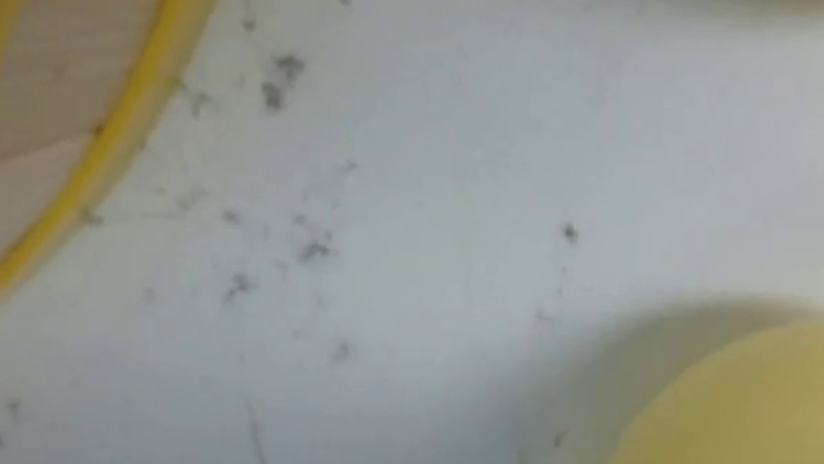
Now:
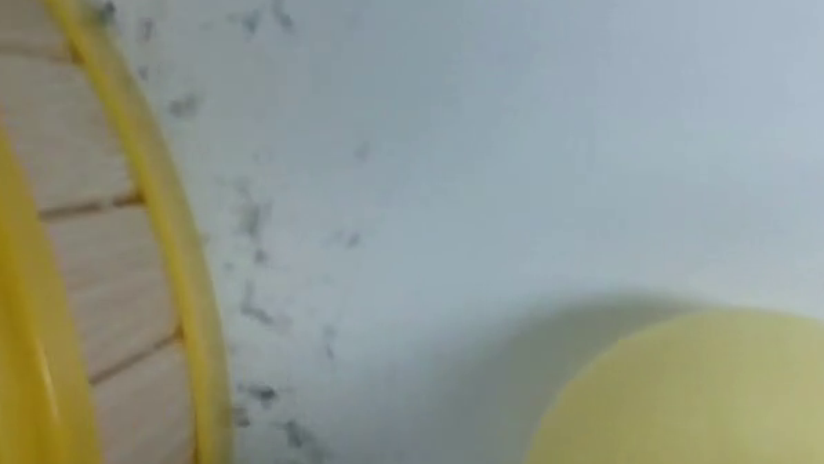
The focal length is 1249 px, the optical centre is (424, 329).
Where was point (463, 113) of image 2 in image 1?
out of view
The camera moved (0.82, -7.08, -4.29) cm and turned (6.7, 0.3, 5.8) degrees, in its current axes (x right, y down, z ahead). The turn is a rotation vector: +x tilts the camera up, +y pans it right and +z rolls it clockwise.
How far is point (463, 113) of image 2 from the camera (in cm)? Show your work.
Match in image 1: out of view, so can't triangulate
Depth by eye ≈ 16.6 cm
